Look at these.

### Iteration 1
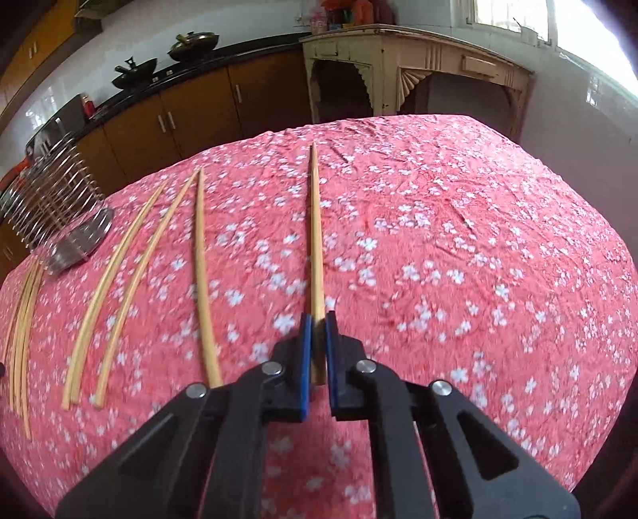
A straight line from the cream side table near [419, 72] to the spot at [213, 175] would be 60.9 centimetres long.
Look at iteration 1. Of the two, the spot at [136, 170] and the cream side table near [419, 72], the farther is the spot at [136, 170].

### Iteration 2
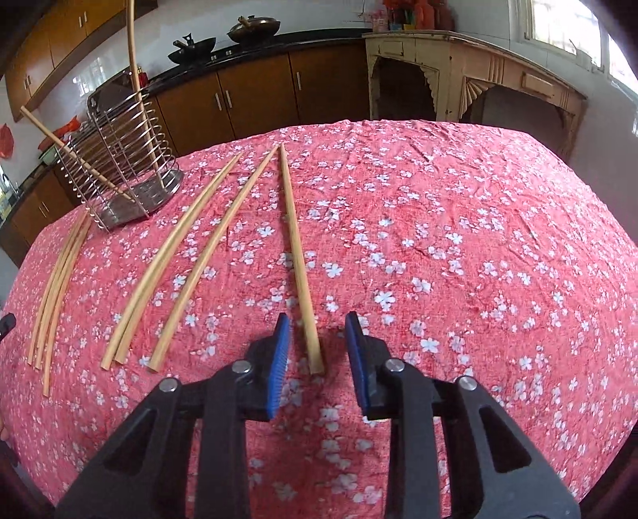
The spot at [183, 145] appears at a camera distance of 115.6 centimetres.

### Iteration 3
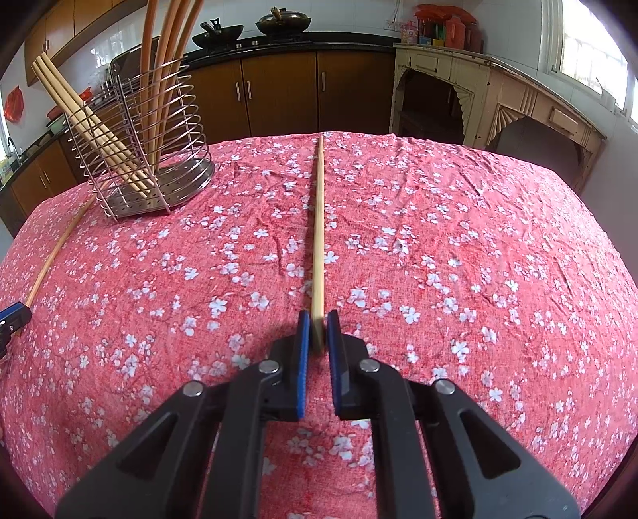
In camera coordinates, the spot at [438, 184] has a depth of 22.2 centimetres.
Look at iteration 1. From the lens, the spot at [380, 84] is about 49.7 centimetres away.
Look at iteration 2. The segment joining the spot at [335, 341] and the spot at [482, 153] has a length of 30.1 centimetres.
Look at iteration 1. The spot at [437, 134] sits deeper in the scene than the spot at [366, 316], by 16.5 centimetres.
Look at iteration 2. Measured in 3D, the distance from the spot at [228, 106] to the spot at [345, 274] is 131.8 centimetres.
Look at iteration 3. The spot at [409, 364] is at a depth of 11.2 centimetres.
